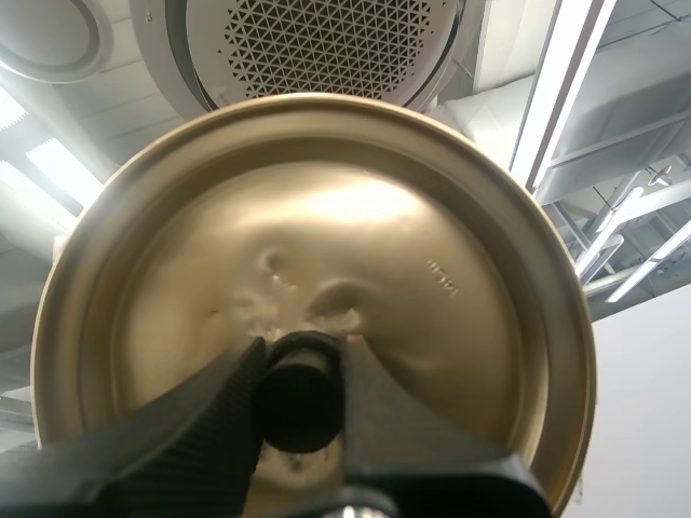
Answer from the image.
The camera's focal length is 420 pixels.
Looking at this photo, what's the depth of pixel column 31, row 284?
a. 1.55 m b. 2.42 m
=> b. 2.42 m
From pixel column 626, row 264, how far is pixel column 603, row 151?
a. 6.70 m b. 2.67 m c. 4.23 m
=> b. 2.67 m
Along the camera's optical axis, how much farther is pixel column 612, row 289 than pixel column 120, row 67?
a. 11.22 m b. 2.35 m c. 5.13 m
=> b. 2.35 m
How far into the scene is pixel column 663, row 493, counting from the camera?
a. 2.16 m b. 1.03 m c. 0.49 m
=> c. 0.49 m
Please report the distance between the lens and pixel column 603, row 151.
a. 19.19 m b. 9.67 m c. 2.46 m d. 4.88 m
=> c. 2.46 m
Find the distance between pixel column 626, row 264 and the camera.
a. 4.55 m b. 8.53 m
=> a. 4.55 m
